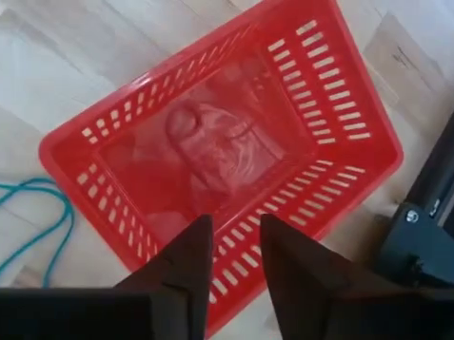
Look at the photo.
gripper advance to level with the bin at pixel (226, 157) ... 94 millimetres.
